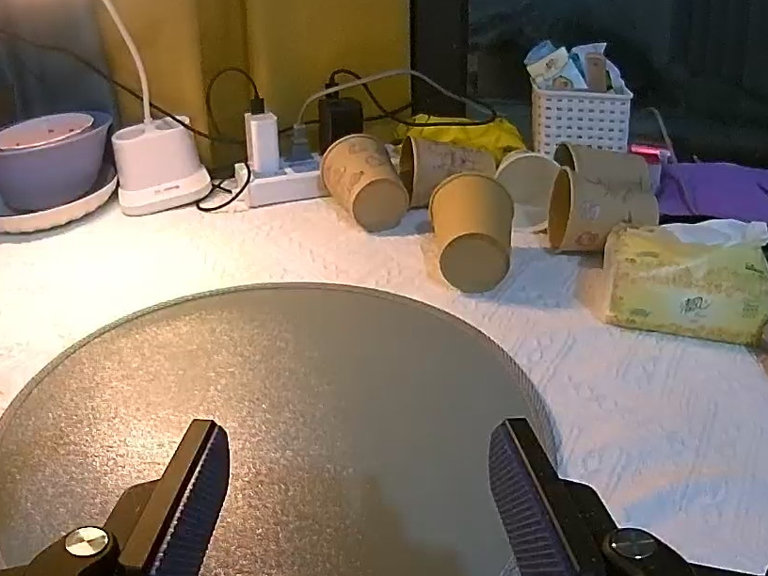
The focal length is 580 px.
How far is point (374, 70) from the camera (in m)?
0.601
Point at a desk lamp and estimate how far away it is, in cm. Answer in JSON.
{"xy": [159, 169], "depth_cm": 59.6}
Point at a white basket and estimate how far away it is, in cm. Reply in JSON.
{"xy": [593, 119], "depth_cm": 52.3}
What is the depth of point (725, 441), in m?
0.264
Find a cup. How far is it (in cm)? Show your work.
Location: (468, 208)
Edge pixels: (435, 233), (511, 233)
Span in pixels = 511 - 435 = 76 px
Physical span ≈ 5.5 cm
Distance from the camera = focal length * physical span / span in pixels = 580 * 5.5 / 76 = 42.0 cm
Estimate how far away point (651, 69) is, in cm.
69.5
